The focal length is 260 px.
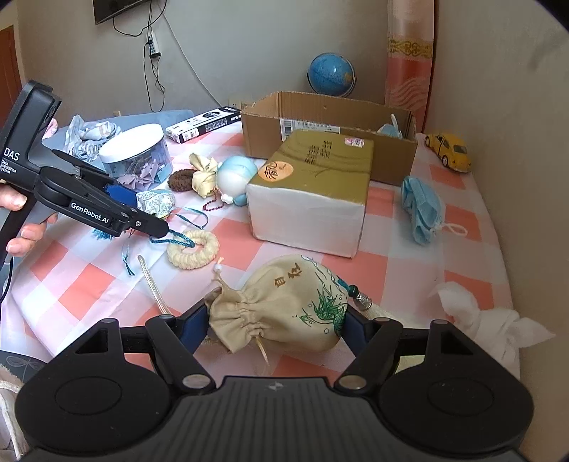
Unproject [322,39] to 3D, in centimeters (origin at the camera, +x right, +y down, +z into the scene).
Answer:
(22.4, -96.2, 96.0)

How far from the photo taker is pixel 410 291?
0.628ft

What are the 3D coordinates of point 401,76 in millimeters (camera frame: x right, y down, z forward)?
(400, -530, 648)

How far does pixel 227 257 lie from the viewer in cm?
23.2

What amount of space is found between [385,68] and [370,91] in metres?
0.152

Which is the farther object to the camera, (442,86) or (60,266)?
(442,86)

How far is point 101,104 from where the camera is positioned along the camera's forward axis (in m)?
1.600

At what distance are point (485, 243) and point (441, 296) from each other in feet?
0.469

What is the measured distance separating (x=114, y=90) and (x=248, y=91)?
1.126 metres

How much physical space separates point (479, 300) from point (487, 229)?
116mm

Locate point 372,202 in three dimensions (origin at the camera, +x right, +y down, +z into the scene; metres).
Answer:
(0.108, -0.045, 0.279)

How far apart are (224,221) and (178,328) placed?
0.185m

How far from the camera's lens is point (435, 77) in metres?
0.584

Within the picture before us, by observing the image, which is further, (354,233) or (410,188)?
(410,188)

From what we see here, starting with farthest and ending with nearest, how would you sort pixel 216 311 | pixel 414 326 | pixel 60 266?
pixel 60 266, pixel 414 326, pixel 216 311

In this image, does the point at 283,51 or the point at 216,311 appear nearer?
the point at 216,311

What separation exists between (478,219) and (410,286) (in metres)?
0.160

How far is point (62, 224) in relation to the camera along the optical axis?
0.290 metres

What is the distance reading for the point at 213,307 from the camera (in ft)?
0.378

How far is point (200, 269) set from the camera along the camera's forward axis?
223mm

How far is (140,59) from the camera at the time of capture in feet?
4.141

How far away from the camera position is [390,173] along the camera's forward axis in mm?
292

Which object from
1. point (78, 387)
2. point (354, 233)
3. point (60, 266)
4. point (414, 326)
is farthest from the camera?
point (60, 266)
